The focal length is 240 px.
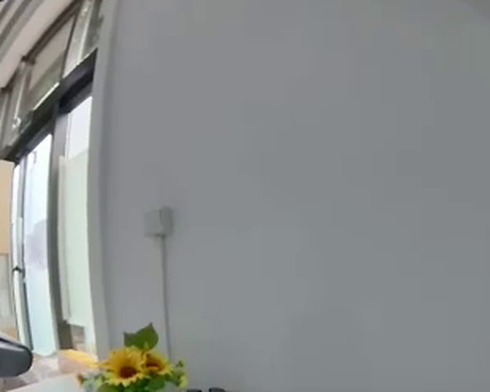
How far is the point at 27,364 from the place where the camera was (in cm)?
10.9

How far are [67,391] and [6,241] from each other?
4.239ft

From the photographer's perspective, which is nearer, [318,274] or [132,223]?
[318,274]

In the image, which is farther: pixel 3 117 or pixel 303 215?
pixel 3 117

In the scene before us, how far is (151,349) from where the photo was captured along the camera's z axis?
44.6 cm

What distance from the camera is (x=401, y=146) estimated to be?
1.740 feet

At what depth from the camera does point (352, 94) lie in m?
0.60

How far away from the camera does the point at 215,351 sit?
54.3 centimetres

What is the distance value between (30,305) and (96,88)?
1.94 m

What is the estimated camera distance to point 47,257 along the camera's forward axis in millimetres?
1339

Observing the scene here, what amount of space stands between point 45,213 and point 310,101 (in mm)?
1997

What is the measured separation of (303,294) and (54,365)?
3.434 ft

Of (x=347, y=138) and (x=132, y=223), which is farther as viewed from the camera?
(x=132, y=223)

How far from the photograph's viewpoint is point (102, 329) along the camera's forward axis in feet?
2.25

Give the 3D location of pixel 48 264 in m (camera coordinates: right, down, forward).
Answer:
(-1.392, 0.397, 1.309)

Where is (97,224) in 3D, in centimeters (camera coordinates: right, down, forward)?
(-54.9, 8.0, 79.8)

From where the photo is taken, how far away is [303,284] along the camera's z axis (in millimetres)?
522

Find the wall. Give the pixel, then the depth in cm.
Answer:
(398, 189), 51.1 cm
